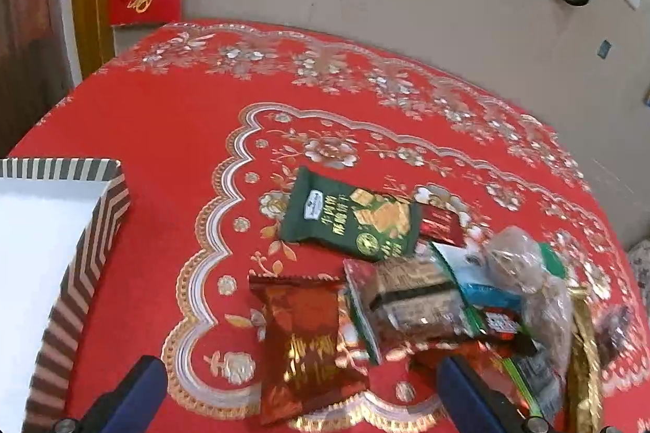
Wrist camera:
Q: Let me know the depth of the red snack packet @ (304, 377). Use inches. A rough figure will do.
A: 5
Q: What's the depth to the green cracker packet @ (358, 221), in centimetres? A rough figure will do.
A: 21
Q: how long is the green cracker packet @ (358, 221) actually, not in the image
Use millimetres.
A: 92
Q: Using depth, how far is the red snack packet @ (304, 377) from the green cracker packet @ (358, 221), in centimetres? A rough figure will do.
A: 11
